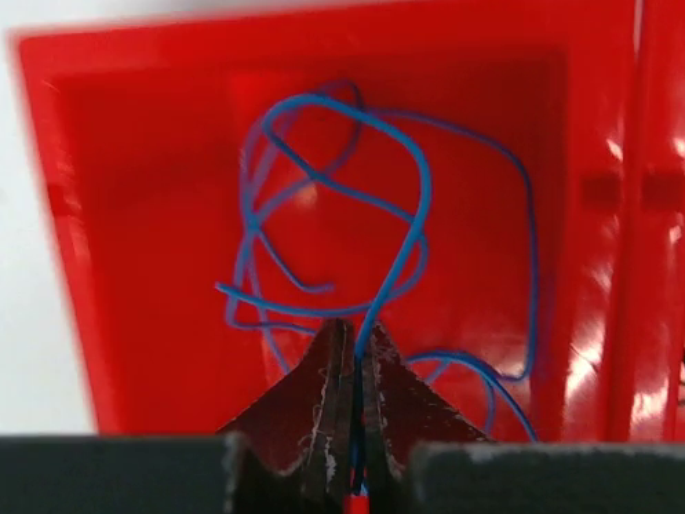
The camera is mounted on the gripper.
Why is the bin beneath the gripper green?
The bin beneath the gripper is actually red, not green.
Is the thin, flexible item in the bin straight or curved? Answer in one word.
Curved
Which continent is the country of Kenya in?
Kenya is in Africa.
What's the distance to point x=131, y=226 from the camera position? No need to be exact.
The camera is 15 centimetres from point x=131, y=226.
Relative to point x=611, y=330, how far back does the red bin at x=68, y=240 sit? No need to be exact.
Around 2 centimetres deeper.
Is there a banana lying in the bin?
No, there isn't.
